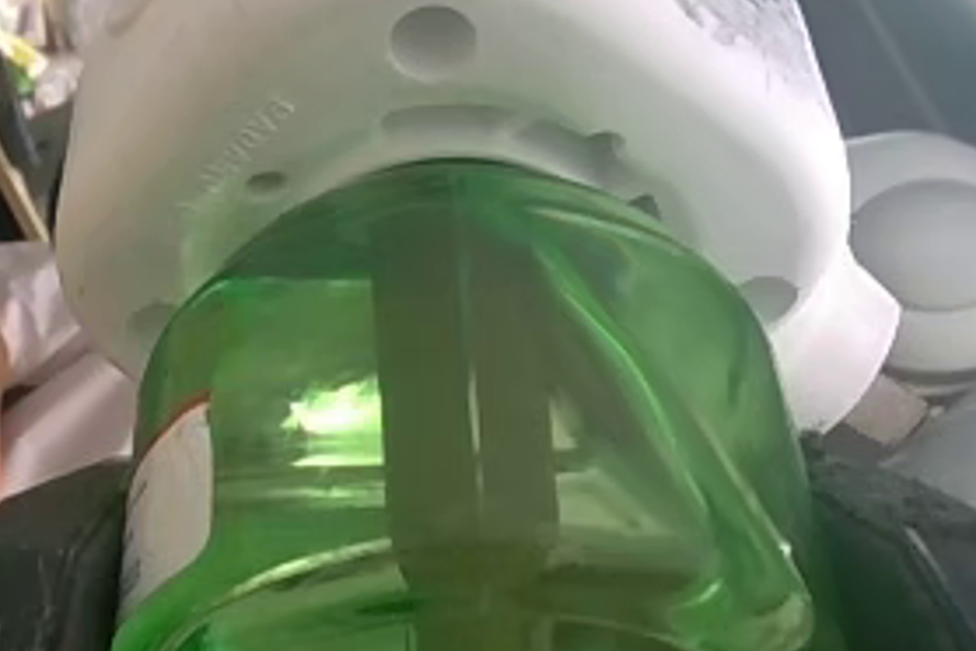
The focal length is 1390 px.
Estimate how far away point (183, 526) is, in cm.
7.5
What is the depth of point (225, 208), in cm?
9.5
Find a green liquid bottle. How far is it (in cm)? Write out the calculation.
Location: (463, 624)
Endpoints: (131, 521), (806, 521)
Size in pixels = 806 - 131 = 675 px
Real size ~ 3.7 cm
Distance from the camera = focal length * real size / size in pixels = 1390 * 3.7 / 675 = 7.6 cm
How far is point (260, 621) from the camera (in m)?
0.072
